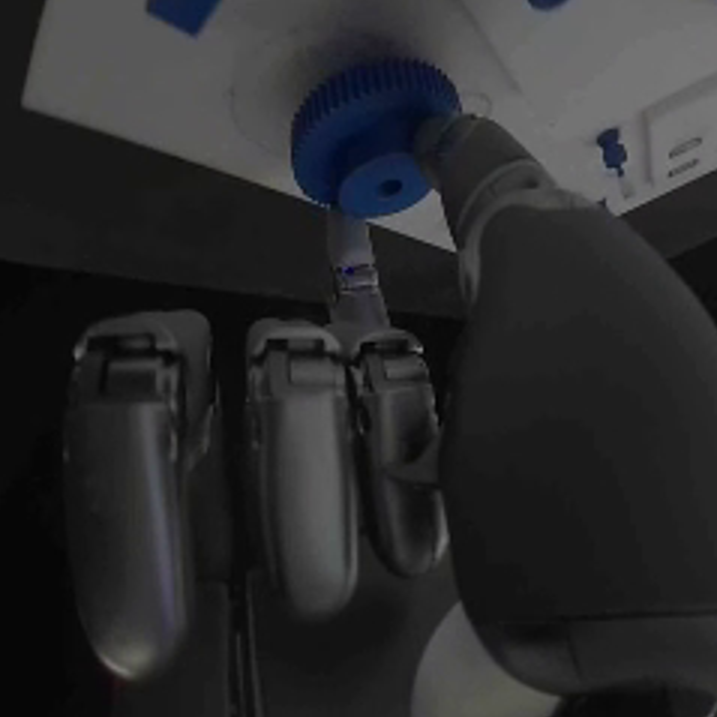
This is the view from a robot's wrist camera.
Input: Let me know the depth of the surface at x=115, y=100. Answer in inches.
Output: The camera is 4.3 in from the surface at x=115, y=100.
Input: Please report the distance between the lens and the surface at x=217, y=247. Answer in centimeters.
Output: The depth is 22.8 cm.
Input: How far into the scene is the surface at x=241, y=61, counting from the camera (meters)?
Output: Roughly 0.110 m.
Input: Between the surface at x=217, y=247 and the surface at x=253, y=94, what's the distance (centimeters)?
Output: Estimated: 11.5 cm.
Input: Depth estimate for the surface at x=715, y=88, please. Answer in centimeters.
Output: Depth: 12.9 cm.
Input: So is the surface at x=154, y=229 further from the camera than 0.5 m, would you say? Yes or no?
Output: no
